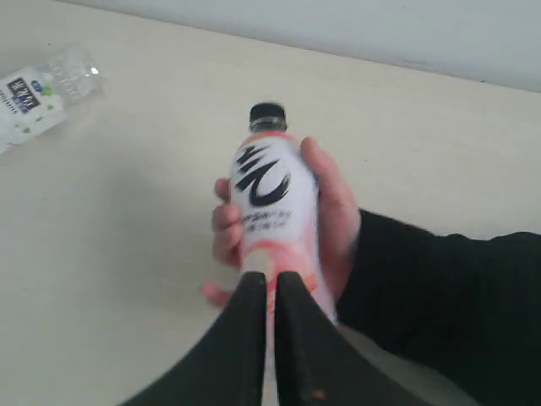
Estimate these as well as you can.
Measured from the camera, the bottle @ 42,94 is 16.3 in away.
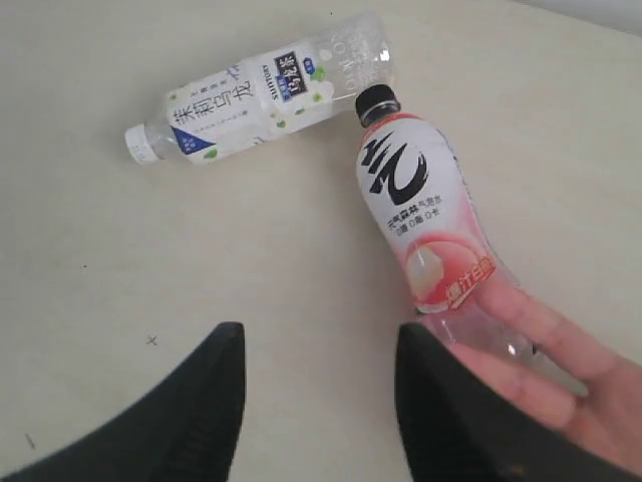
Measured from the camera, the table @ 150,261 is 15.3 in away.
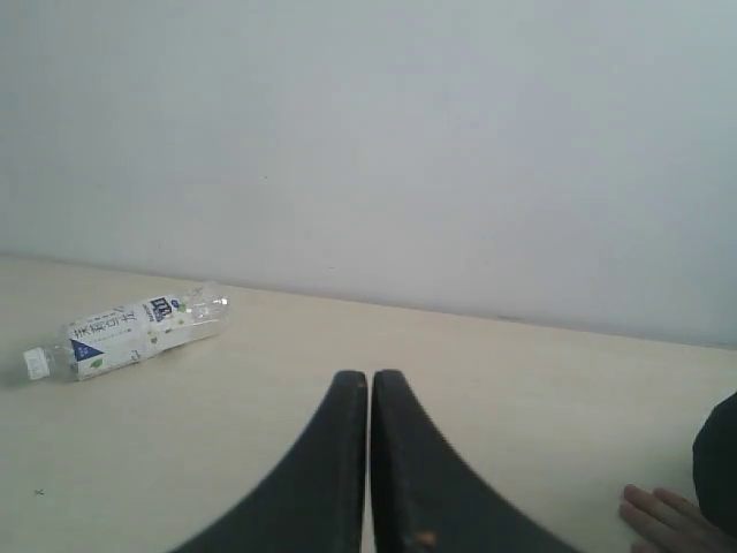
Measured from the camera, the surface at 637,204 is 27.5 in away.
